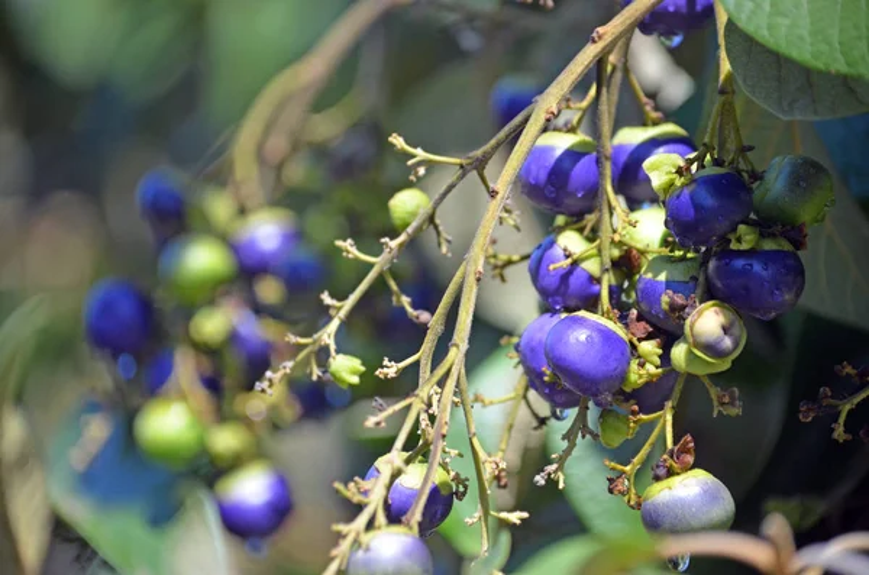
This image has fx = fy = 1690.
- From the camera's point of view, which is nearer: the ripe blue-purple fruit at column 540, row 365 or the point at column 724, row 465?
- the ripe blue-purple fruit at column 540, row 365
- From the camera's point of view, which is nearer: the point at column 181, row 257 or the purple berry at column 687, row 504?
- the purple berry at column 687, row 504
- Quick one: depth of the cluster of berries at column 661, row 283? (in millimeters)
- approximately 195 mm
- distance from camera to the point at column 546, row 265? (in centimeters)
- approximately 20.6 cm
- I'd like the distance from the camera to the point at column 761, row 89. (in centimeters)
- approximately 20.2 cm
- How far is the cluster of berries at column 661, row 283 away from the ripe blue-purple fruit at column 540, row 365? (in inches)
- approximately 0.7 in
